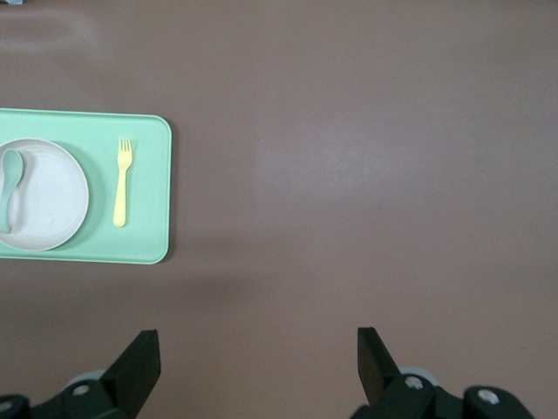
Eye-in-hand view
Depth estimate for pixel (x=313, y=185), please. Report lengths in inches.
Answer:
24.0in
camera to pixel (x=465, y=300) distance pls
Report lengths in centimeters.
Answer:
62.2cm
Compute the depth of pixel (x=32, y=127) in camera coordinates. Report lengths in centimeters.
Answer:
59.7cm
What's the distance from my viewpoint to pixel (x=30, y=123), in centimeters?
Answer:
59.7cm
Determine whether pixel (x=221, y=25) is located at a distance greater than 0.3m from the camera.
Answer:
yes
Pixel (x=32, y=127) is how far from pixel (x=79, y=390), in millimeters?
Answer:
658mm
